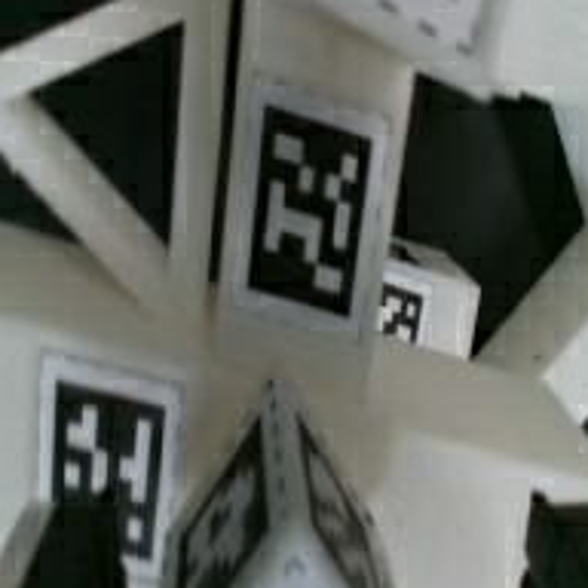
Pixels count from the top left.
Q: In this picture, how far from the camera is the spot at pixel (53, 163)?
(1) 17.7 cm (2) 5.1 cm (3) 9.5 cm (4) 33.0 cm
A: (3) 9.5 cm
Q: dist the spot at pixel (212, 166) to the spot at pixel (47, 19)?
(1) 4.7 cm (2) 7.2 cm (3) 17.1 cm (4) 11.1 cm
A: (4) 11.1 cm
Q: distance camera the spot at pixel (197, 237)
(1) 5.2 cm (2) 10.0 cm
A: (2) 10.0 cm
Q: what is distance of the spot at pixel (212, 166) to the camera
(1) 2.5 cm (2) 1.3 cm (3) 4.9 cm (4) 9.7 cm
A: (4) 9.7 cm
Q: Work out how far the spot at pixel (120, 338) is from the camera's viewpoint.
(1) 30.0 cm (2) 14.0 cm (3) 9.6 cm (4) 20.5 cm
A: (3) 9.6 cm
